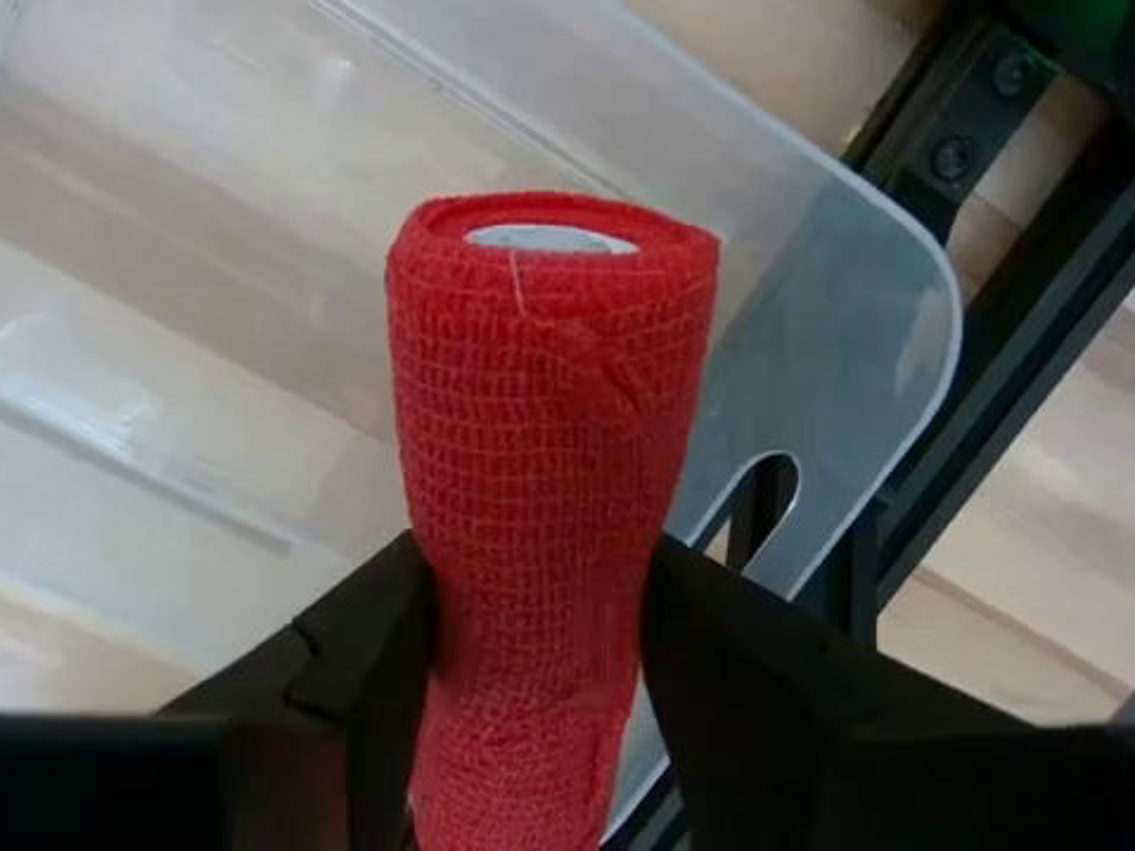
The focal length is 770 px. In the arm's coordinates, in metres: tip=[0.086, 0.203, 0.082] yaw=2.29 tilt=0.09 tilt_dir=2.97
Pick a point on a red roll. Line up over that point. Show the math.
Red roll: at (548, 425)
Where the gripper would land: (536, 561)
Offset right in the picture ≈ -0.003 m
Offset up in the picture ≈ 0.027 m
Picture right, in the arm's axes = (cos(yaw), sin(yaw)) = (cos(2.29), sin(2.29)) = (-0.659, 0.752)
Picture up, in the arm's axes = (-sin(yaw), cos(yaw)) = (-0.752, -0.659)
Move = offset right * picture right + offset up * picture up = -0.003 * (-0.659, 0.752) + 0.027 * (-0.752, -0.659) = (-0.018, -0.020) m
Goal = tip + move = (0.086, 0.203) + (-0.018, -0.020) = (0.068, 0.183) m
Distance to move = sqrt((-0.018)^2 + (-0.020)^2) = 0.027 m
Lined up to begin with (within 0.02 m)? 0.027 >= 0.02, so no
